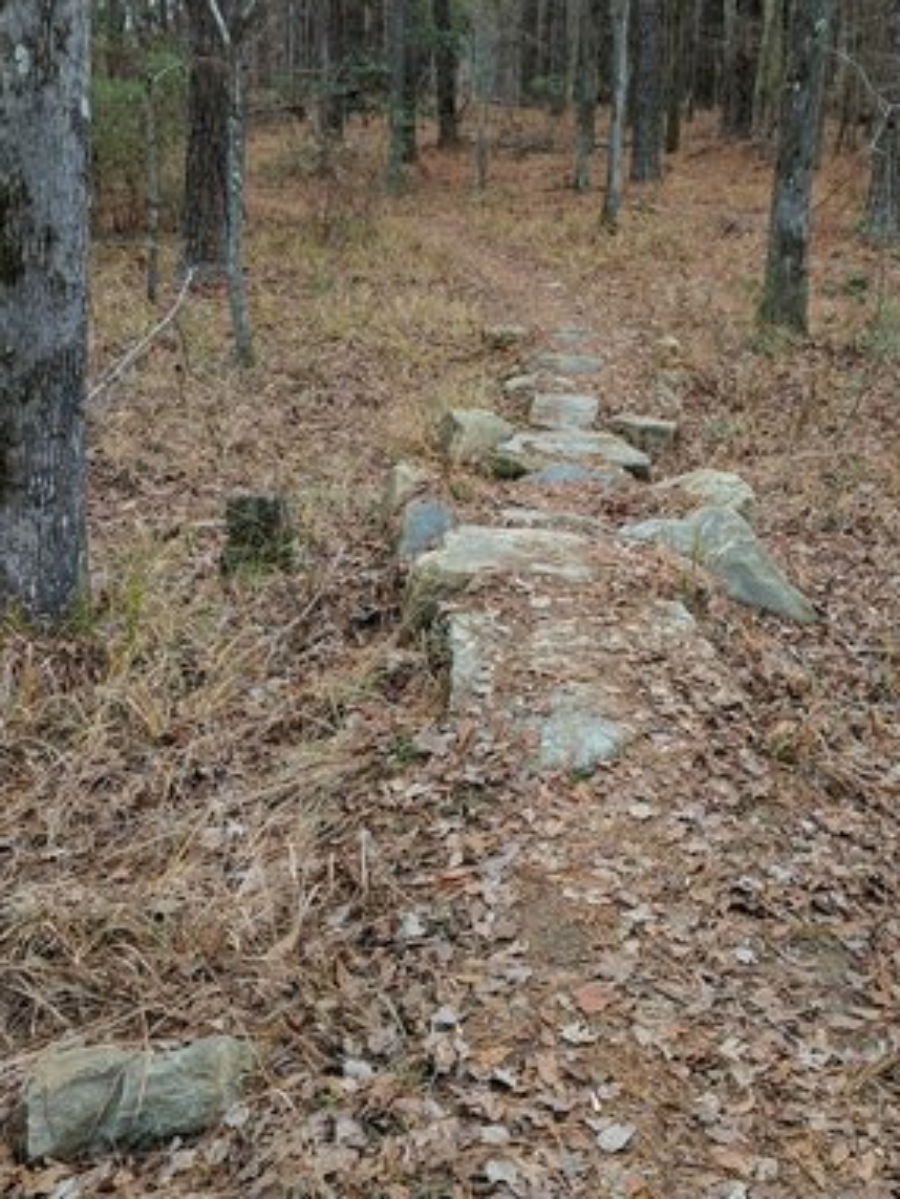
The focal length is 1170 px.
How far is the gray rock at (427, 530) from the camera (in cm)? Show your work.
Endpoints: (413, 498), (413, 563)
True span: about 28.9 cm
Span in the image = 563 - 498 = 65 px
Distance from the camera = focal length * true span / span in the image = 1170 * 28.9 / 65 = 520.2 cm
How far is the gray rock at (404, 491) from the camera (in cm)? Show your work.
Endpoints: (381, 513), (427, 470)
True span: about 31.2 cm
Span in the image = sqrt((427 - 381)^2 + (513 - 470)^2) = 63 px
Distance from the camera = focal length * true span / span in the image = 1170 * 31.2 / 63 = 579.4 cm
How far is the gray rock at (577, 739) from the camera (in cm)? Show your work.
Endpoints: (537, 734), (630, 734)
True span: about 29.4 cm
Span in the image = 630 - 537 = 93 px
Distance from the camera = focal length * true span / span in the image = 1170 * 29.4 / 93 = 369.9 cm
